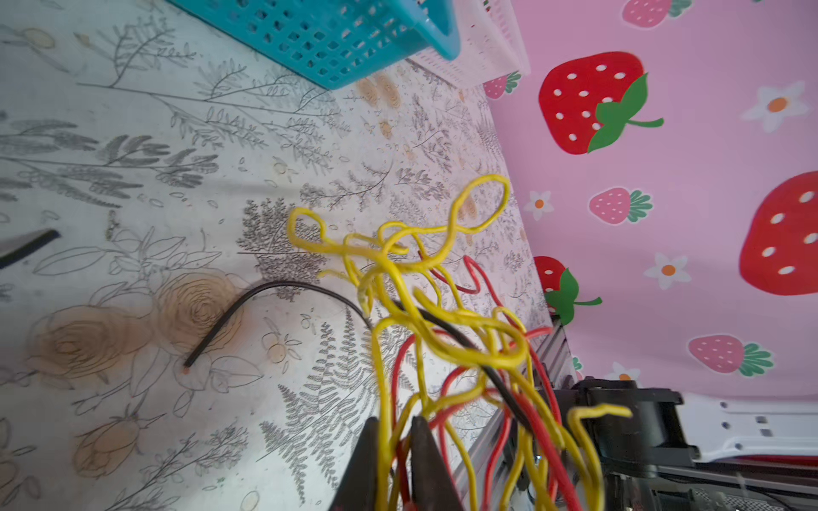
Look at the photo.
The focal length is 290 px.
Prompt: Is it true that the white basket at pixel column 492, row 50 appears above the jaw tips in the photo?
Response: yes

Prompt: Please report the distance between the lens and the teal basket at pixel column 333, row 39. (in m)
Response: 0.187

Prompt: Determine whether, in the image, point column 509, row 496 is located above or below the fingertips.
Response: below

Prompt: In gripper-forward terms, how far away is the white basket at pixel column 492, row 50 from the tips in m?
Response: 0.354

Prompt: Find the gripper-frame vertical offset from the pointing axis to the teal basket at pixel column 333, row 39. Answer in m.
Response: 0.129 up

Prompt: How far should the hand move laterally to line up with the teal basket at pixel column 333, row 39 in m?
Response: 0.039 to the left

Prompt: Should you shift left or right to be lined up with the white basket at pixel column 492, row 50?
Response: right

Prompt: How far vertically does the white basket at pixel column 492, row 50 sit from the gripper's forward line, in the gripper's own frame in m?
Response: 0.153 up

